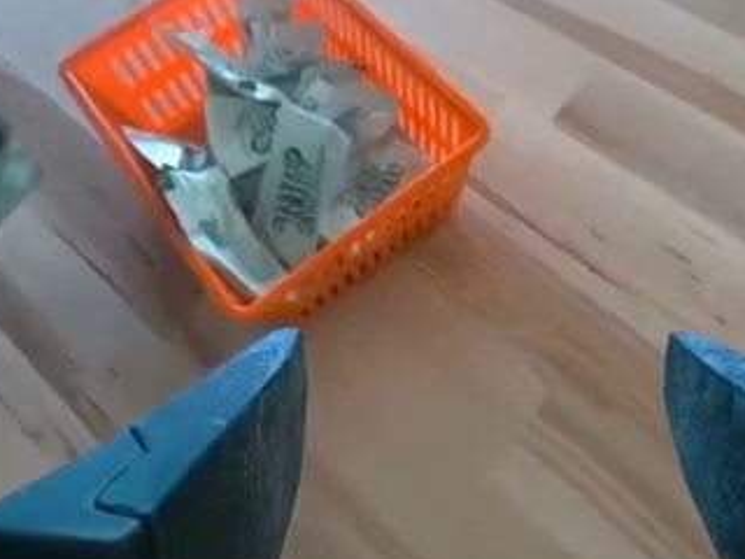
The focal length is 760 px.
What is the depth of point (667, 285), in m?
0.293
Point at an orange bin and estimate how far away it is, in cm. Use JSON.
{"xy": [136, 78], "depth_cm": 33.2}
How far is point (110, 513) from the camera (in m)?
0.059
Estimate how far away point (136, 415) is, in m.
0.297
